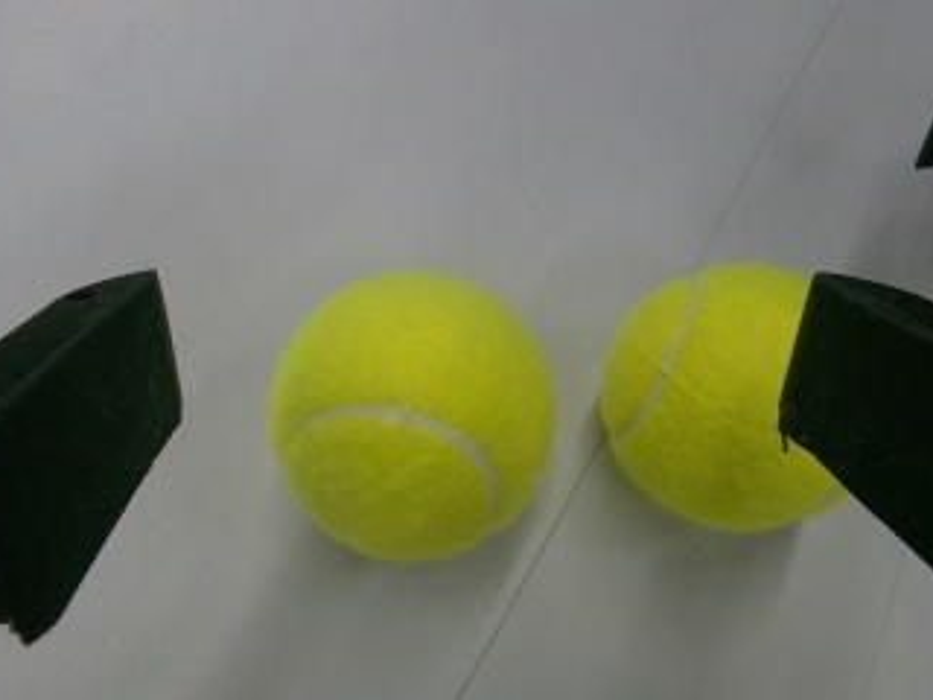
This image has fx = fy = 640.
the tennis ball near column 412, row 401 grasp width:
6.1 cm
